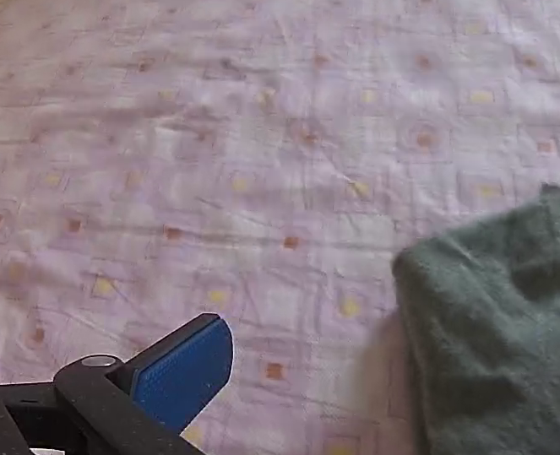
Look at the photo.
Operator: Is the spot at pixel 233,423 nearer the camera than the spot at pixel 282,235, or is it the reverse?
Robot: spot at pixel 233,423
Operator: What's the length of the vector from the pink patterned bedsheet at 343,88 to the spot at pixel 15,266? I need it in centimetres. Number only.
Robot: 27.5
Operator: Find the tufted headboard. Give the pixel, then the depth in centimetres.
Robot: Not visible
